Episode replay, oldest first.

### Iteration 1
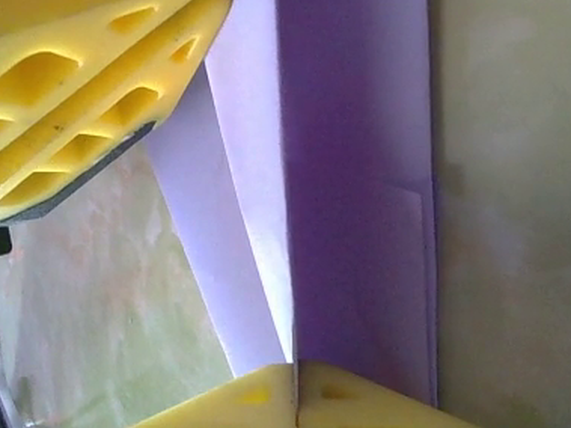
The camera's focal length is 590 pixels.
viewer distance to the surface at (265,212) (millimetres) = 101
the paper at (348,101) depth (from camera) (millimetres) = 84
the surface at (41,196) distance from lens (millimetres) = 107
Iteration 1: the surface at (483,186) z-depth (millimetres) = 73

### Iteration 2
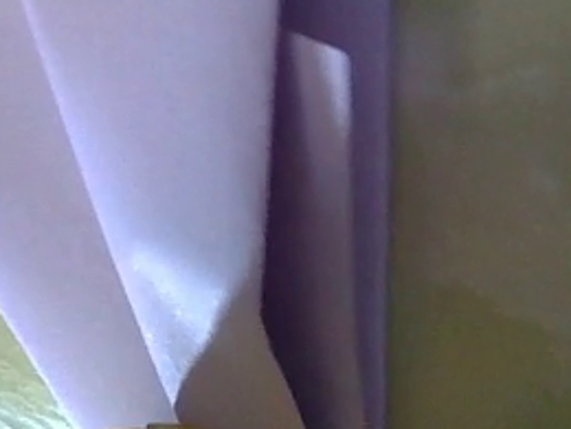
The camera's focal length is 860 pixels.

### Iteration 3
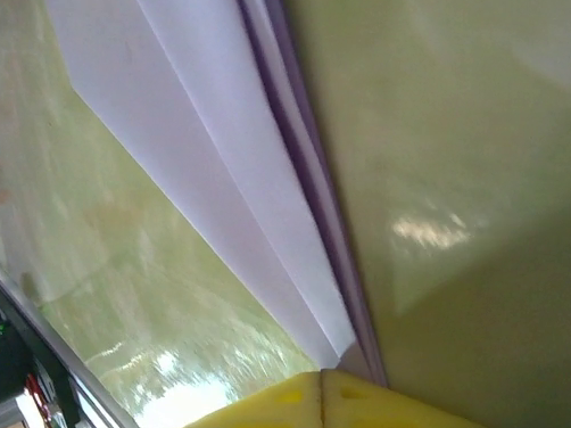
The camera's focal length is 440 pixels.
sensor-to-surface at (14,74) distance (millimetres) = 193
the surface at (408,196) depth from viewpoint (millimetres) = 64
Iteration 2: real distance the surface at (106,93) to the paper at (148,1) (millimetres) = 11
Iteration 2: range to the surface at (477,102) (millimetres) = 63
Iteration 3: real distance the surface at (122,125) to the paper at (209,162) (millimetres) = 44
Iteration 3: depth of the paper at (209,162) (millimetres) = 100
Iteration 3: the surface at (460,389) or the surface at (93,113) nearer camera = surface at (460,389)
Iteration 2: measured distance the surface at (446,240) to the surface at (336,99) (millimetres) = 14
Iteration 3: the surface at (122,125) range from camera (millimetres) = 129
